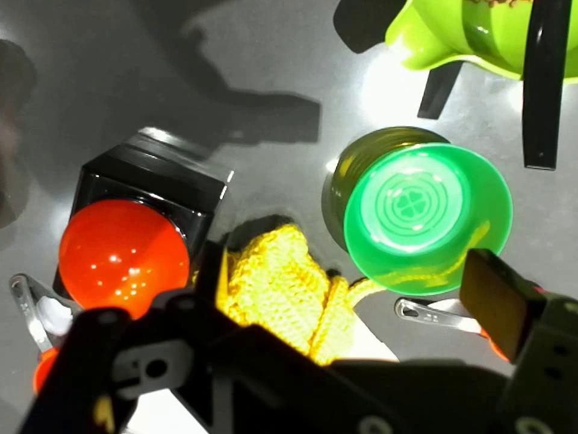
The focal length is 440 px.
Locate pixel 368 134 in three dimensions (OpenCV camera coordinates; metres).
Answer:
(0.062, -0.065, 0.351)

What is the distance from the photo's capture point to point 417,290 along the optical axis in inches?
13.75

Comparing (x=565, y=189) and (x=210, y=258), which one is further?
(x=565, y=189)

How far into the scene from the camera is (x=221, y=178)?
0.364 metres

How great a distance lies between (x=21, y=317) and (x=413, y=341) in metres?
0.376

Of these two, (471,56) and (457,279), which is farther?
(457,279)

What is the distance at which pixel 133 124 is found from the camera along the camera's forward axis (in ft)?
1.142

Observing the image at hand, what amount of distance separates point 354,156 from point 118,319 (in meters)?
0.278

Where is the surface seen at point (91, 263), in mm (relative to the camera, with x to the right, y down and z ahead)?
(-126, 30, 275)

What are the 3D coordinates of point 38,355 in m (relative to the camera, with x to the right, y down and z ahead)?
(-0.251, 0.138, 0.430)

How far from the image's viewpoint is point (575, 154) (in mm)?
360

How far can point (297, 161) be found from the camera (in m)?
0.359

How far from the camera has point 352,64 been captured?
1.093ft

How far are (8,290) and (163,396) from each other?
0.599 ft

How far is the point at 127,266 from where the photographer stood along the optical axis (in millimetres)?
278

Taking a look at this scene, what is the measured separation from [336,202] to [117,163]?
0.574 feet

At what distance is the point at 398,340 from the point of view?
16.48 inches

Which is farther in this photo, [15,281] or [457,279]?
[15,281]

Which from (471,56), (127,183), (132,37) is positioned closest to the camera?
(471,56)

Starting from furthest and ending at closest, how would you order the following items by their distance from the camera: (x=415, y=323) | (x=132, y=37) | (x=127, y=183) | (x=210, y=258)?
(x=415, y=323) → (x=132, y=37) → (x=127, y=183) → (x=210, y=258)

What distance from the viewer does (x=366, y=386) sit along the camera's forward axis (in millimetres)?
89

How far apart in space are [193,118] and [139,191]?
0.283ft

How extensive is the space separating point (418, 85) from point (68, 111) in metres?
0.274
